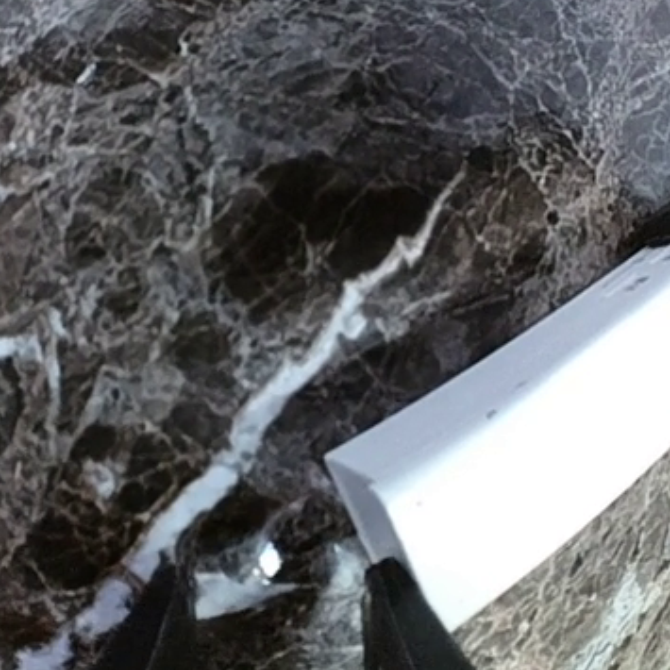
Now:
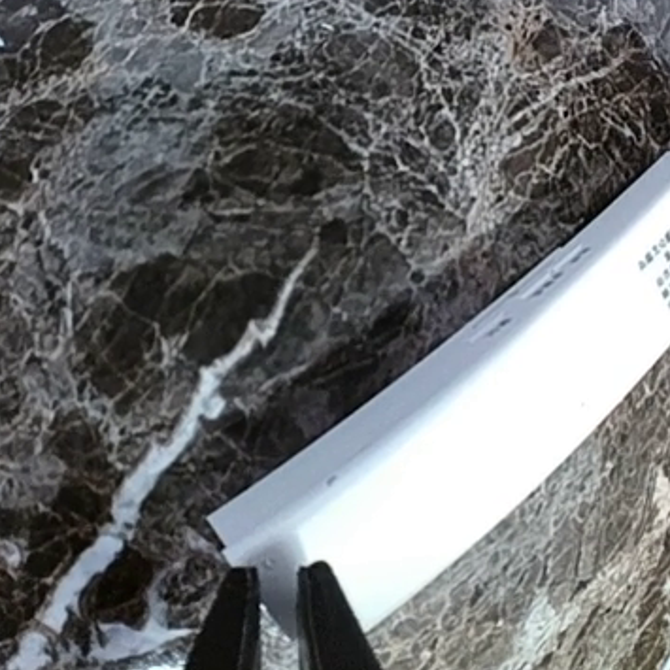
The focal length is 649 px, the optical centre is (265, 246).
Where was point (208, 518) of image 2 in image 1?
[329, 454]
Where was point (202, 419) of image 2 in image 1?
[341, 339]
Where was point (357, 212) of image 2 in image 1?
[502, 143]
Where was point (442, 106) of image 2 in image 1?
[577, 57]
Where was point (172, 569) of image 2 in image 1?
[288, 510]
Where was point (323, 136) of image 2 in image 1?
[474, 63]
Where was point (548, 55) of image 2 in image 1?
[663, 31]
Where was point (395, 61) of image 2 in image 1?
[537, 6]
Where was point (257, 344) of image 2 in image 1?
[403, 263]
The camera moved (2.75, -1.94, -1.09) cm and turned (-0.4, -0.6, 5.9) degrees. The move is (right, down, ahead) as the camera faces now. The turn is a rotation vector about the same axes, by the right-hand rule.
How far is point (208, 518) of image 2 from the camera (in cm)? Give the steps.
In image 1: (329, 454)
Lens distortion: too large to triangulate
Estimated depth ≈ 11.7 cm
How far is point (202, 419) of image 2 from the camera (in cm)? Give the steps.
In image 1: (341, 339)
Lens distortion: small
Corrected for the turn = (341, 339) rotated by (0.4, 0.6, -5.9) degrees = (357, 326)
Shift in x = 357 - 202 = 155 px
Pixels from centre = 357 - 265 = 92 px
Depth = (focal length · move right - pixels from centre · move ahead) / shift = (649 · 2.75 - 92 · (-1.09)) / 155 = (1784.75 - (-100.28)) / 155 = 1885.03 / 155 = 12.2 cm
